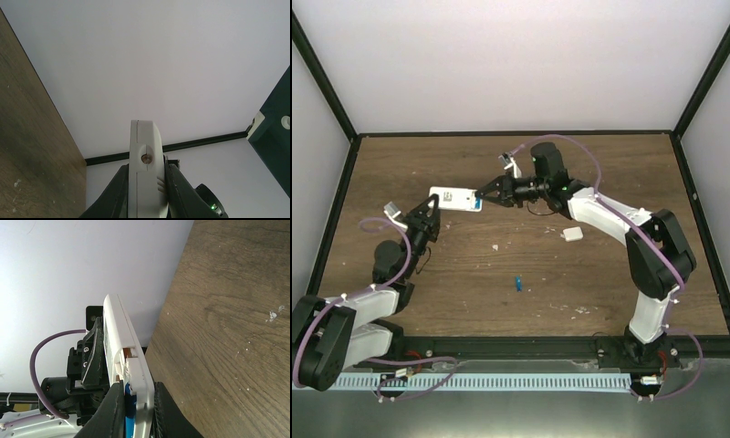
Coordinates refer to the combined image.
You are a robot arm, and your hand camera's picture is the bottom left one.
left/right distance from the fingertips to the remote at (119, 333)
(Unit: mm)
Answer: Close to 18 mm left.
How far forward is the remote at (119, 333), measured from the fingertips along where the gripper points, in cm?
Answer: Still 2.8 cm.
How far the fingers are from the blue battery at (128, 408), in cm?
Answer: Distance is 1.5 cm.
